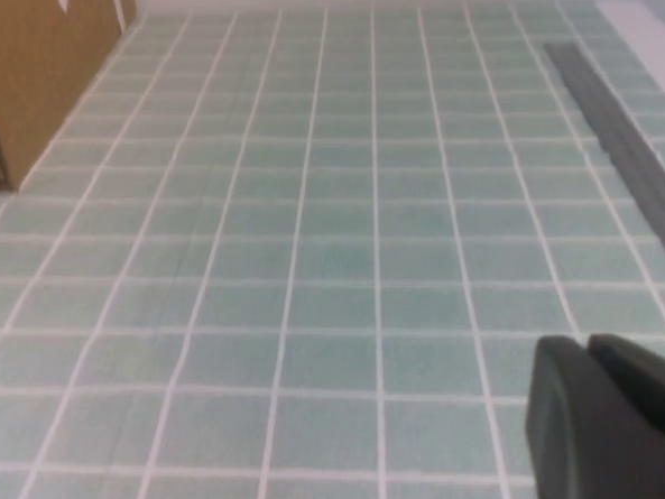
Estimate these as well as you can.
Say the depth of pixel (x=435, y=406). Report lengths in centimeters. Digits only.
30.5
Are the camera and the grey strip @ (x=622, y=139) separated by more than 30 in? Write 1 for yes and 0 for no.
0
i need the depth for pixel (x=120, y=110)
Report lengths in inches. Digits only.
21.8
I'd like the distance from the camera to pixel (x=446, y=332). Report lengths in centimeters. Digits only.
34.2
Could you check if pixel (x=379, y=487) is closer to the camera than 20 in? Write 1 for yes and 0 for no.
1
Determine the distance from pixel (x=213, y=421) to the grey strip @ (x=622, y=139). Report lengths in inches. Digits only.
14.3
